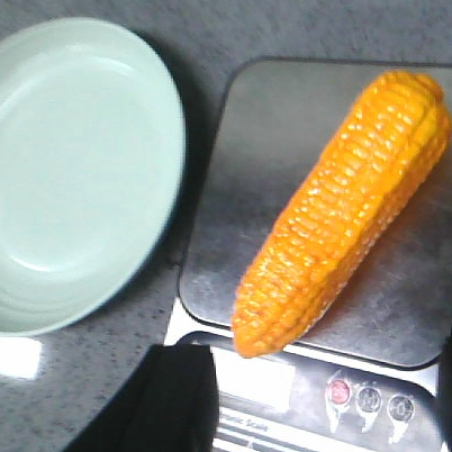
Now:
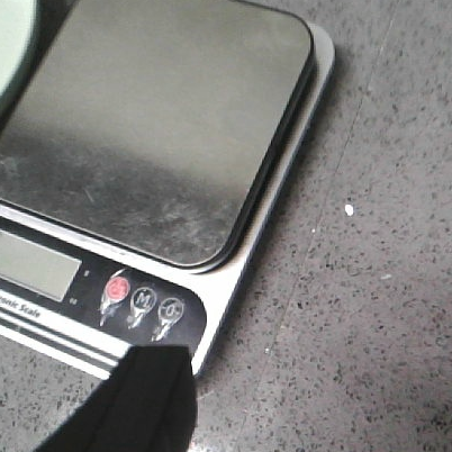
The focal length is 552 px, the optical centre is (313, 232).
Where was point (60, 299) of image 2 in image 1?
[284, 410]
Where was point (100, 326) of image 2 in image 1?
[332, 434]
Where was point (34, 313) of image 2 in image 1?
[261, 427]
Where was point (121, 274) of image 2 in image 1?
[339, 376]
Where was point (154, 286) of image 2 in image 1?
[377, 384]
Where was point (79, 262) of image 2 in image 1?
[293, 369]
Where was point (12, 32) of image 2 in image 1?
[164, 137]
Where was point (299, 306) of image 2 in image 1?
out of view
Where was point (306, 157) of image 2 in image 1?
out of view
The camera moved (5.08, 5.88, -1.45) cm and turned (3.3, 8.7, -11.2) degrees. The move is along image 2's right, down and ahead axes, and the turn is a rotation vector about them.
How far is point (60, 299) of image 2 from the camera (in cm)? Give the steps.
Match in image 1: (284, 410)
Lens distortion: small
With the camera's turn undone = (284, 410) rotated by (-3.3, -8.7, 11.2) degrees = (158, 433)
Disparity in y = 433 - 299 = 134 px
Pixels from centre = 433 - 232 = 201 px
Depth = (focal length * move down - pixels from centre * move ahead) / disparity = (552 * 5.88 - 201 * (-1.45)) / 134 = (3245.76 - (-291.45)) / 134 = 3537.21 / 134 = 26.4 cm
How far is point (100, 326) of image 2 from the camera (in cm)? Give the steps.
Match in image 1: (332, 434)
Lens distortion: small
With the camera's turn undone = (332, 434) rotated by (-3.3, -8.7, 11.2) degrees = (203, 465)
Disparity in y = 465 - 326 = 139 px
Pixels from centre = 465 - 232 = 233 px
Depth = (focal length * move down - pixels from centre * move ahead) / disparity = (552 * 5.88 - 233 * (-1.45)) / 139 = (3245.76 - (-337.85)) / 139 = 3583.61 / 139 = 25.8 cm
